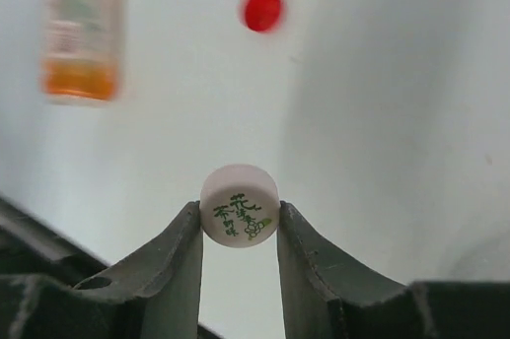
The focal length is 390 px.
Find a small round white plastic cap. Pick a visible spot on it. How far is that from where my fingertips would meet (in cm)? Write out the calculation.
Where the fingertips would meet: at (240, 211), depth ≈ 14.9 cm
Small round white plastic cap: at (240, 205), depth ≈ 13.6 cm
Forward = object depth - fingertip depth = 13.6 - 14.9 = -1.3 cm
Right of the fingertips ≈ 0.0 cm
Down from the fingertips ≈ -0.4 cm
Distance = √(forward² + right² + down²) = √((-1.3)² + 0.0² + (-0.4)²) = 1.4 cm
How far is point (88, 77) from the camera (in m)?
0.356
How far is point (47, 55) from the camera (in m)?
0.362
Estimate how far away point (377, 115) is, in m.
0.256
